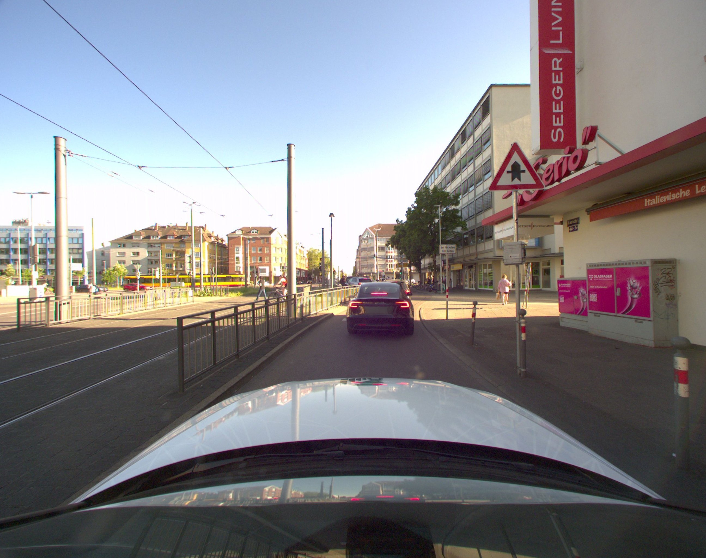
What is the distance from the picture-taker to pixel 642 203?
542 centimetres

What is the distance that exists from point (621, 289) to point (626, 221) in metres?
1.66

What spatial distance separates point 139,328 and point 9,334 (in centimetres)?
306

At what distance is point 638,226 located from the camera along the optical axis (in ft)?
19.3

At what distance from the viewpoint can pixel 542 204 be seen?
7.06 meters

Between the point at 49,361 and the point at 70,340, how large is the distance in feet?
7.70

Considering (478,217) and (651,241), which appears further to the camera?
(478,217)

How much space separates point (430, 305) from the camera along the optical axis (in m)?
14.5

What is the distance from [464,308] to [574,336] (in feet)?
20.8

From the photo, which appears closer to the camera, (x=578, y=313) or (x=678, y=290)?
(x=678, y=290)

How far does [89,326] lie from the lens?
28.4ft

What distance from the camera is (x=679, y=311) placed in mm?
5159

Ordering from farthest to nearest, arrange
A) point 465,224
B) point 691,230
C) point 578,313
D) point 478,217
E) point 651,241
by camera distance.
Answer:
point 478,217 → point 465,224 → point 578,313 → point 651,241 → point 691,230

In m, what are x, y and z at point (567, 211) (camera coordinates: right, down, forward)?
(6.15, -1.91, 7.77)

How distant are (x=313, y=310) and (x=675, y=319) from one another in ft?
30.6

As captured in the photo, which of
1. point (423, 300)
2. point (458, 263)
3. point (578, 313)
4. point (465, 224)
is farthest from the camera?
point (458, 263)

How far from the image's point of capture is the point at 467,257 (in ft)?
105

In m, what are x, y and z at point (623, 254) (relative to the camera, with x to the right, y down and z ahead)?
(6.23, -0.52, 6.19)

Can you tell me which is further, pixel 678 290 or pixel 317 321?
pixel 317 321

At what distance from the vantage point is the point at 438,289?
2621cm

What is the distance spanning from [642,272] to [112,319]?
51.8ft

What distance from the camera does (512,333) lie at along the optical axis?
22.4ft

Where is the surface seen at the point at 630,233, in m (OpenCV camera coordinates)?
(6.24, -0.99, 6.04)
